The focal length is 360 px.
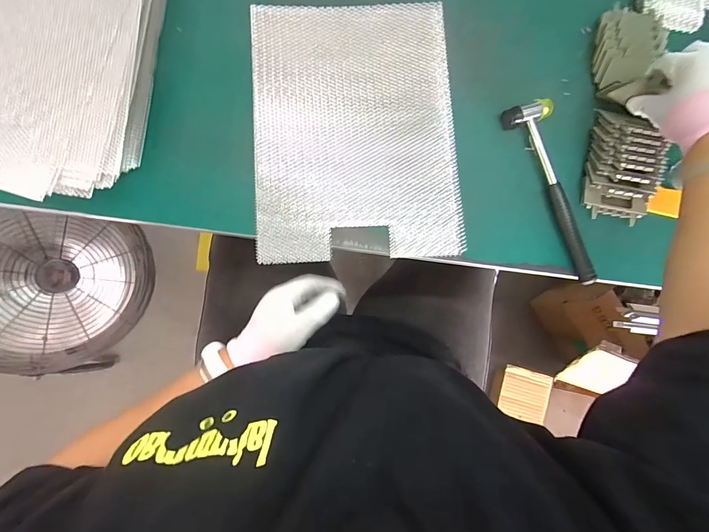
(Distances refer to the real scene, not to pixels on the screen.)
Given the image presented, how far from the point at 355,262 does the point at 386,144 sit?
28.46 inches

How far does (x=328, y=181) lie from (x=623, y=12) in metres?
0.445

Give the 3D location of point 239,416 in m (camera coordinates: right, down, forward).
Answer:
(-0.084, 0.109, 0.263)

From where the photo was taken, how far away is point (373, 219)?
0.455 m

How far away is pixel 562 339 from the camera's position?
115.5cm

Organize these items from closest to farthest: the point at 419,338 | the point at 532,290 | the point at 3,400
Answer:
the point at 419,338, the point at 532,290, the point at 3,400

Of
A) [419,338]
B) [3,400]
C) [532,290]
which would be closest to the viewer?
[419,338]

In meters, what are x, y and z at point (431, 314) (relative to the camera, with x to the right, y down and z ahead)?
(0.127, 0.079, 0.589)

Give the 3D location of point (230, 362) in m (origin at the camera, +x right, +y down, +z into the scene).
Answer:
(-0.133, 0.103, 0.386)

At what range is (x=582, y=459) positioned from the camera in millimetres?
255

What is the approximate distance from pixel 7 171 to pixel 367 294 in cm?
52.5

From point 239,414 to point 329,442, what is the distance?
68 mm

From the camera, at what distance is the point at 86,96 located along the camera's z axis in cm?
38.0

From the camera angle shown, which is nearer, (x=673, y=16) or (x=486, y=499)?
(x=486, y=499)

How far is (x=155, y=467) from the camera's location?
22.7 centimetres

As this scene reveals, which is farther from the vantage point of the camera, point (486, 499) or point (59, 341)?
point (59, 341)

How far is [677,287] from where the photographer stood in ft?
1.118

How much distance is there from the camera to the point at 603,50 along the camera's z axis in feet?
1.572

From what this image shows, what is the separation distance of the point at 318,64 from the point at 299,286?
0.283 m

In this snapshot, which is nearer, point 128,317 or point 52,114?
point 52,114

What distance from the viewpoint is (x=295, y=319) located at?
15.98 inches

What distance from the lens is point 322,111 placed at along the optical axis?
0.458 metres

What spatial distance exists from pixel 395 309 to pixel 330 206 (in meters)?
0.238
